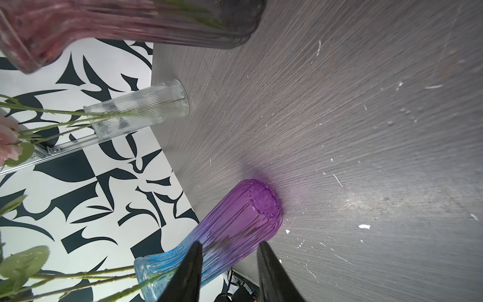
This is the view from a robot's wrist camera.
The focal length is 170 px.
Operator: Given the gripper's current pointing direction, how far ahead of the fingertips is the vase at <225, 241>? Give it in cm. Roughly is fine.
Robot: approx. 11 cm
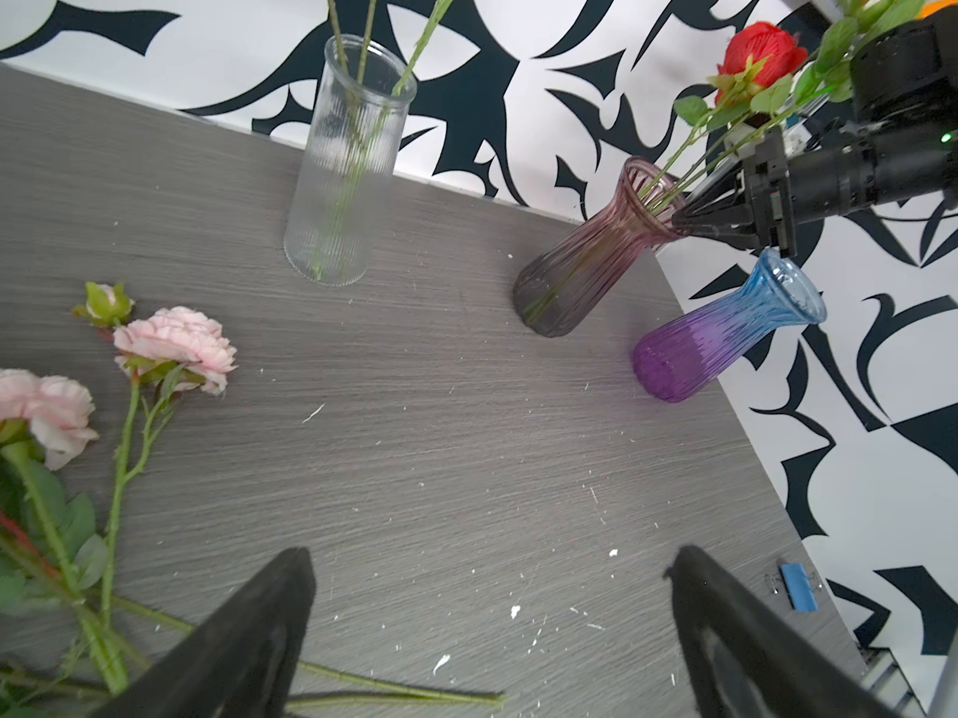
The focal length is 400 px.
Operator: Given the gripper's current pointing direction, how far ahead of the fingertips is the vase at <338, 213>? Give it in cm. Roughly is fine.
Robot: approx. 31 cm
